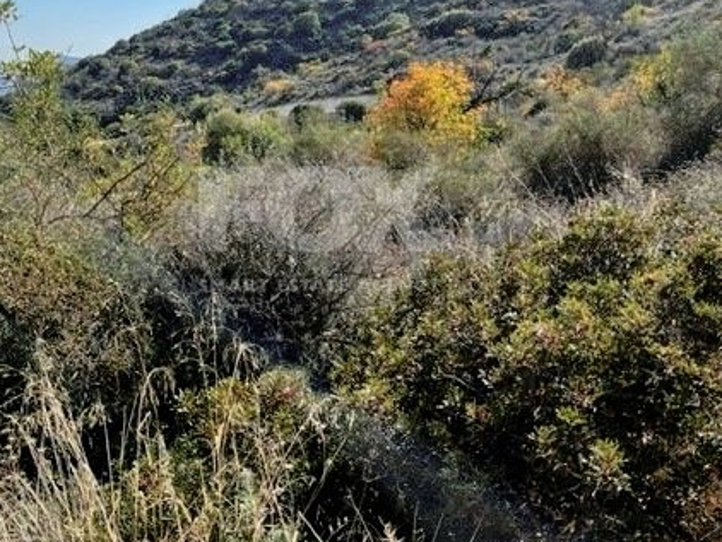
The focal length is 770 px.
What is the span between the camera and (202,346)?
15.2 feet

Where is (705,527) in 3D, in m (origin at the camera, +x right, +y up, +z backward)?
(0.96, -0.72, -2.27)

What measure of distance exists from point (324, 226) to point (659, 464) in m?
3.53

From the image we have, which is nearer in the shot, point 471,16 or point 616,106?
point 616,106

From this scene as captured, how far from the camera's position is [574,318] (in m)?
2.68

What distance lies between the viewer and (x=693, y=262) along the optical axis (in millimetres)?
2834

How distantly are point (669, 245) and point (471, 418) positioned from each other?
4.25 feet

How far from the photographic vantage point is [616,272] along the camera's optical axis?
3.25 m

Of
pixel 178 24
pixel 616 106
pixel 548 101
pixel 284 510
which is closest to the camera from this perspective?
pixel 284 510

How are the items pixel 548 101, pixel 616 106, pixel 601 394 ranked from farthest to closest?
1. pixel 548 101
2. pixel 616 106
3. pixel 601 394

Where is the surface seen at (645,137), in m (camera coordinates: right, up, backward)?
(4.06, 1.92, -11.16)

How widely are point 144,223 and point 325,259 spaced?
1.48 meters

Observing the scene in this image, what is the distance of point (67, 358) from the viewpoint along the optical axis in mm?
4309

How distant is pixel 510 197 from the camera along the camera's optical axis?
8.96 m

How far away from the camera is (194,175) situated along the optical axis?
21.3 feet

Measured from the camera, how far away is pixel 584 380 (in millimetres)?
2475

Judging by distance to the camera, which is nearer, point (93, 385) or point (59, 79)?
point (93, 385)

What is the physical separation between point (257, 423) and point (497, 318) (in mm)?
1017

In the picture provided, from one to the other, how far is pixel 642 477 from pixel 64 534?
73.6 inches

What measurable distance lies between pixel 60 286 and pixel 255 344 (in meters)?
1.28

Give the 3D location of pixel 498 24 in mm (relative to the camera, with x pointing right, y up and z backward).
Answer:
(8086, 14506, -45094)

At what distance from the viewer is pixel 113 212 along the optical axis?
5.76m

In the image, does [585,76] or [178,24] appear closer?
[585,76]
